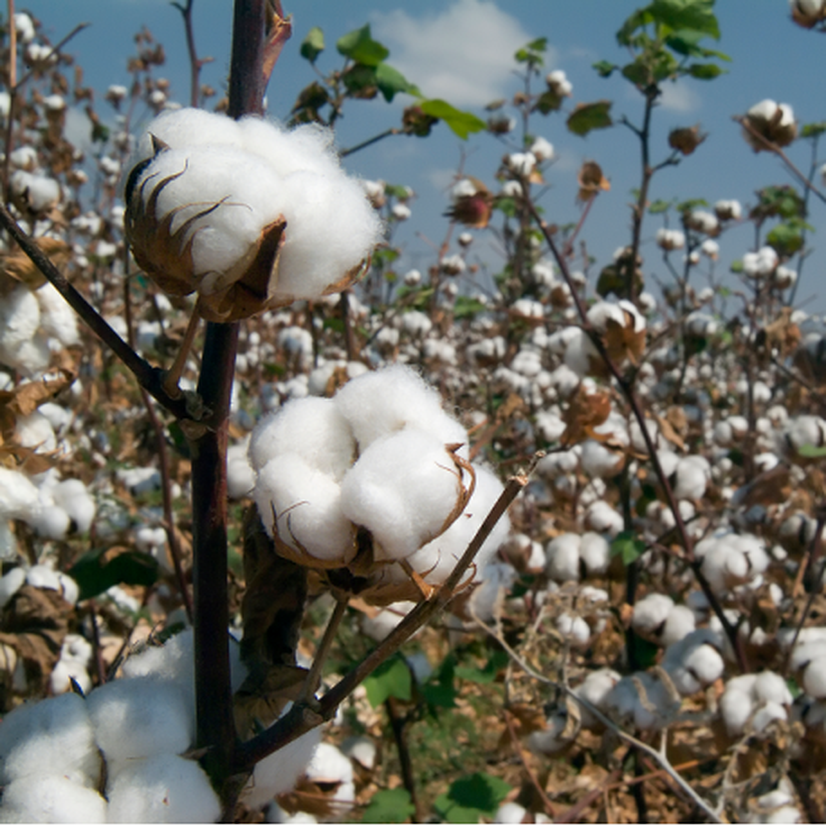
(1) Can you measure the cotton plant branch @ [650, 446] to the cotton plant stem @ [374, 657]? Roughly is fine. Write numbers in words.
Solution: Forty-nine centimetres
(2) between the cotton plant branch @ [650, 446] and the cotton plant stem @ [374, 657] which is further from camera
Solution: The cotton plant branch
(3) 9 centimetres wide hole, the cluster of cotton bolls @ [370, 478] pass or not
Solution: Yes
